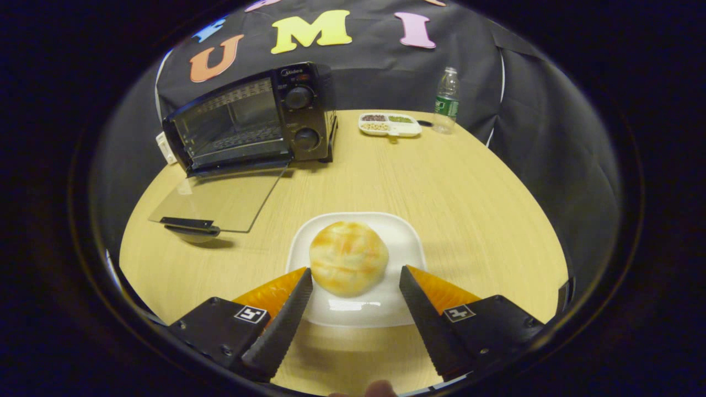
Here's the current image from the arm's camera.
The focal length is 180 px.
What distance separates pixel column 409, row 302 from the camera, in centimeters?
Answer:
11.0 centimeters
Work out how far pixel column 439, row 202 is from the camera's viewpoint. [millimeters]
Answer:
221 millimeters
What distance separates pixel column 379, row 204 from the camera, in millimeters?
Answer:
223 millimeters
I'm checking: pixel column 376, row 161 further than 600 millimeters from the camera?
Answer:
no
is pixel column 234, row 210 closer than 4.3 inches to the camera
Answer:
no
